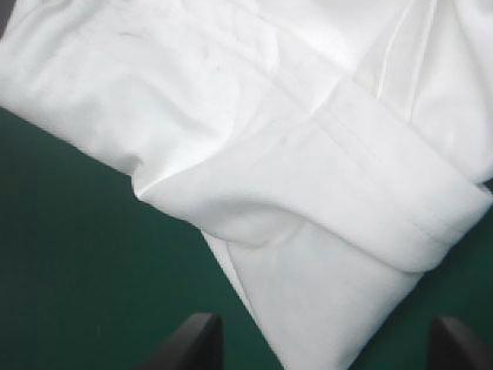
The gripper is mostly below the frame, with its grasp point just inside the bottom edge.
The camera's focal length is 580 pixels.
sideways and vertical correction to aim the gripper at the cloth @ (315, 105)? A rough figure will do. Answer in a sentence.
I'd say 0 centimetres left and 3 centimetres up.
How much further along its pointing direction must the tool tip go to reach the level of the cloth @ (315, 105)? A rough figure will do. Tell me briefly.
12 centimetres along the approach axis.
